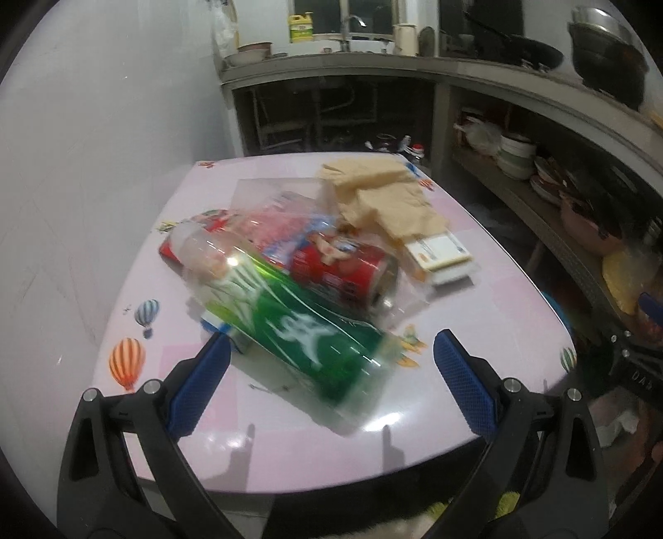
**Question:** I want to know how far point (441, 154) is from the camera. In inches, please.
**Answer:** 41.9in

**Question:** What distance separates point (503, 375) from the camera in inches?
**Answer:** 7.9in

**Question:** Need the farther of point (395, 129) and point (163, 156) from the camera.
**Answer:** point (395, 129)

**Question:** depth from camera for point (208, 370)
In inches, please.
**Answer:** 3.3in

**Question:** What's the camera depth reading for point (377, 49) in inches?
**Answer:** 47.6in

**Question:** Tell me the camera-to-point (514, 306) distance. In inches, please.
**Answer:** 10.2in

